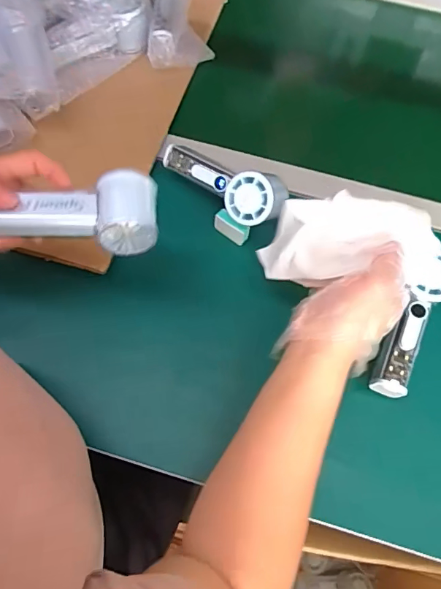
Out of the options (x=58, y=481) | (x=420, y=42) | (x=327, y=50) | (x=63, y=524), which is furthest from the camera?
(x=327, y=50)

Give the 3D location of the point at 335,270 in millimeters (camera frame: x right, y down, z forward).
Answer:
(106, -23, 406)

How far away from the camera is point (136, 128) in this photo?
0.700 meters

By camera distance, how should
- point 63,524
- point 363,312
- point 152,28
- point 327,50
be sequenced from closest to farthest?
point 63,524
point 363,312
point 152,28
point 327,50

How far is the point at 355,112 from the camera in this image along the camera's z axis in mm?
1065

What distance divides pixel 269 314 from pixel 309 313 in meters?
0.121

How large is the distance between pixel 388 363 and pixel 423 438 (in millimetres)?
91

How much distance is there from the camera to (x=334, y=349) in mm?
347

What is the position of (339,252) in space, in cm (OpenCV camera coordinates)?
(10.9, -3.9, 40.3)

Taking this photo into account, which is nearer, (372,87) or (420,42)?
(420,42)

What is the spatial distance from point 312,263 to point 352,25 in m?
0.712

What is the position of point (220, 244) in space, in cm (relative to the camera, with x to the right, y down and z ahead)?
(0.0, -5.9, 50.9)

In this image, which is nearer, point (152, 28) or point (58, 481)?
point (58, 481)

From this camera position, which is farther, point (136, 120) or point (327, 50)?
point (327, 50)

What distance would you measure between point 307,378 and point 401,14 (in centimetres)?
80.6

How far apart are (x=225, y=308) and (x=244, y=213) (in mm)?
106

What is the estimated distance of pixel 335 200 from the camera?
400 mm

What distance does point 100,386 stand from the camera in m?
0.450

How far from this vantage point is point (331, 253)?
40.7 centimetres

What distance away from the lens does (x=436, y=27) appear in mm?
833

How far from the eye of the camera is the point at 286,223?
1.424 feet

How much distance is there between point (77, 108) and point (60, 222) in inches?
14.42

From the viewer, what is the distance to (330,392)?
0.348 metres
